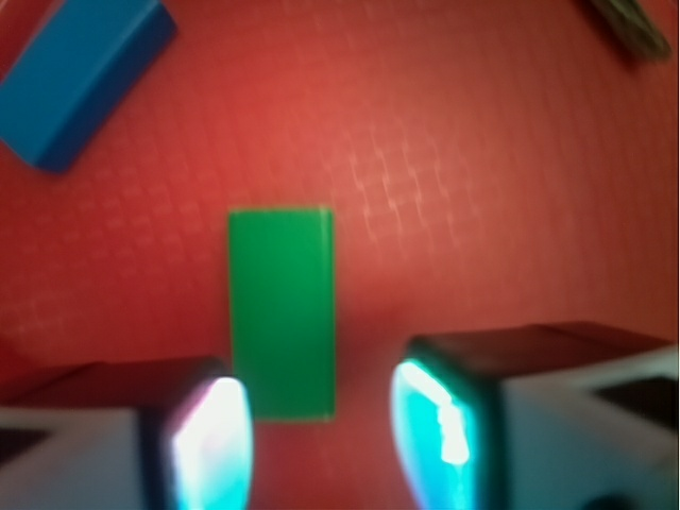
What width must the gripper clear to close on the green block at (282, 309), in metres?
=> ~0.031 metres.
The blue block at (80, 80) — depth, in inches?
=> ~3.9 inches.
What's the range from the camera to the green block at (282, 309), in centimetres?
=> ~10.5 centimetres.
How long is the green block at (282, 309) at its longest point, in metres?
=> ~0.064 metres.
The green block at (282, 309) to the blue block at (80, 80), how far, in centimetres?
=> ~9.2 centimetres.
